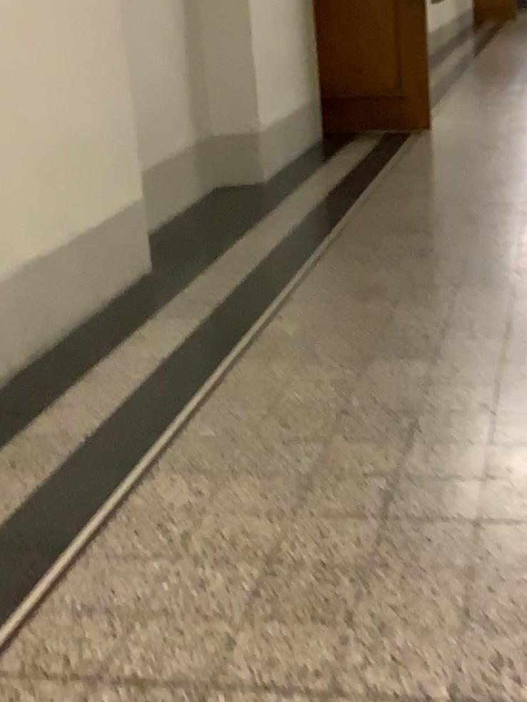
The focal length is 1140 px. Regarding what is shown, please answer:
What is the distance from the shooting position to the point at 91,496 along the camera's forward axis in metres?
2.70

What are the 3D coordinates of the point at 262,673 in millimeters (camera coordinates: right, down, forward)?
(0, 544, 1976)

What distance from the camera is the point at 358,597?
217cm

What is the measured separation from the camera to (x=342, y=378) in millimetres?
3325

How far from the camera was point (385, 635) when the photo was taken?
2.04m

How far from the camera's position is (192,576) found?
2.31m

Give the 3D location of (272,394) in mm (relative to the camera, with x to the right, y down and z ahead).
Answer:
(29, 123, 3253)

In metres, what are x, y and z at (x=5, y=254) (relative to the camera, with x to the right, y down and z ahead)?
(-0.78, -0.29, 3.47)

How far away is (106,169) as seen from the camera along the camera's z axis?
4.22 meters

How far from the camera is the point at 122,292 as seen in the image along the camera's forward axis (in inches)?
171

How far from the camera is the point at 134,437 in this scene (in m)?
3.04

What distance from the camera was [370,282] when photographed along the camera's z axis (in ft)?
13.8
